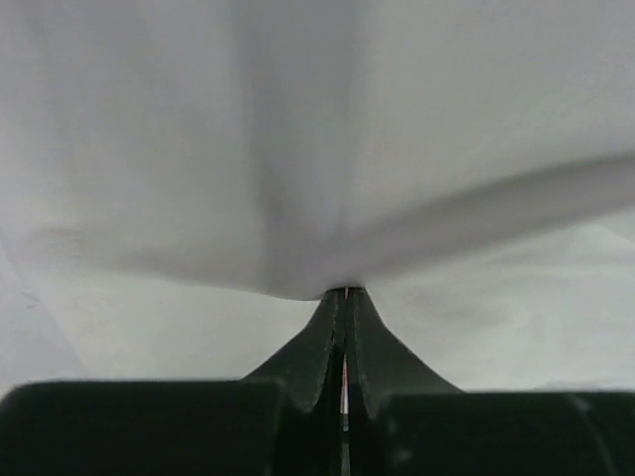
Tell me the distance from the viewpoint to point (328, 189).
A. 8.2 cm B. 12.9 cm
B.
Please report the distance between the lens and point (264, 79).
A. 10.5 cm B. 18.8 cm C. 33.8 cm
A.
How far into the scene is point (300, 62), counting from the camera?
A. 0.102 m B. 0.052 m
A.
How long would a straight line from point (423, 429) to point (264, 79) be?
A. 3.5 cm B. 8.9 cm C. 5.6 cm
B.
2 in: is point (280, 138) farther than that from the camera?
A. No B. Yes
B.
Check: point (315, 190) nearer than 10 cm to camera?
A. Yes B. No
B.
